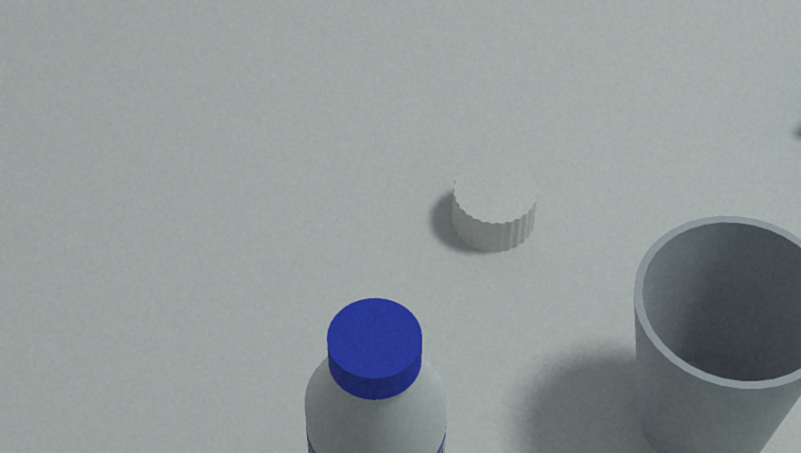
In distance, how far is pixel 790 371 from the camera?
2.048 feet

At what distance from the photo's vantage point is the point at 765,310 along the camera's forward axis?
63.0 cm

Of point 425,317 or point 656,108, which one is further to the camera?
point 656,108

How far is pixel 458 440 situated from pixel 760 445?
0.376ft

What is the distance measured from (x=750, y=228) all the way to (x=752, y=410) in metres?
0.07

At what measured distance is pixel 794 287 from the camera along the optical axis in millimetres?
612

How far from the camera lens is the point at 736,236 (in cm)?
61.2

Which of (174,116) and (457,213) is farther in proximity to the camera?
(174,116)

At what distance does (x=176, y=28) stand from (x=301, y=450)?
23.1 cm

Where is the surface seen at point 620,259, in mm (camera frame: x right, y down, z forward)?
(92, 14, 697)

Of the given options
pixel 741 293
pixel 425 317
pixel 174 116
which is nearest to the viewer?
pixel 741 293

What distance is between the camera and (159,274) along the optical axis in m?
0.69

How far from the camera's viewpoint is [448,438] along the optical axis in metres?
0.65

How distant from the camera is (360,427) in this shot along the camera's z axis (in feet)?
1.75

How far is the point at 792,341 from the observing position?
2.040 ft

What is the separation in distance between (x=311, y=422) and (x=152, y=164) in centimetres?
21.6

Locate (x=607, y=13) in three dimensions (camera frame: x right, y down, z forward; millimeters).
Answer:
(97, -100, 781)
